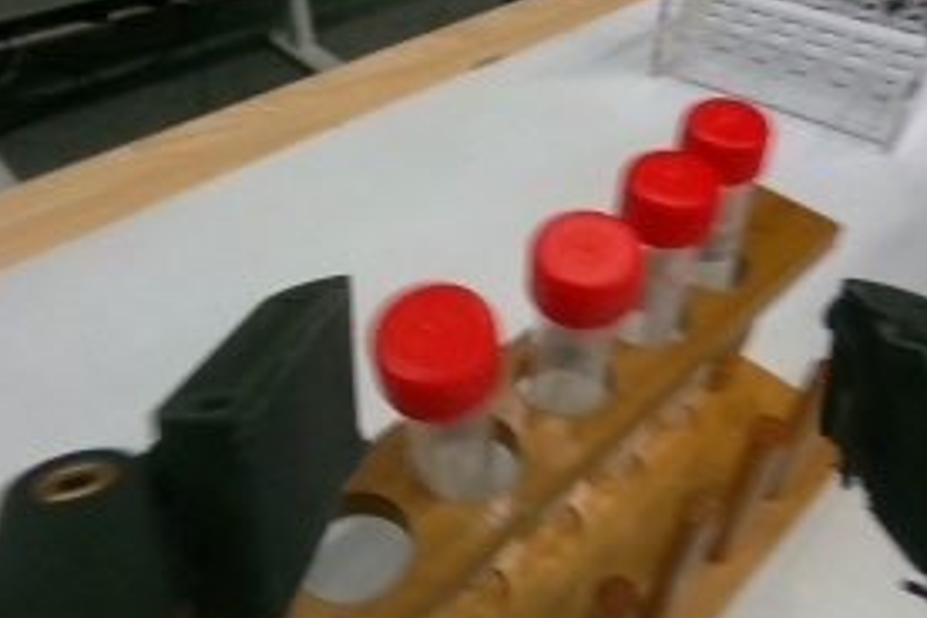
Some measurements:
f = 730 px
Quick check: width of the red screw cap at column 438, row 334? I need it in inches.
0.8
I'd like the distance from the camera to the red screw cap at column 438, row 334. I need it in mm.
117
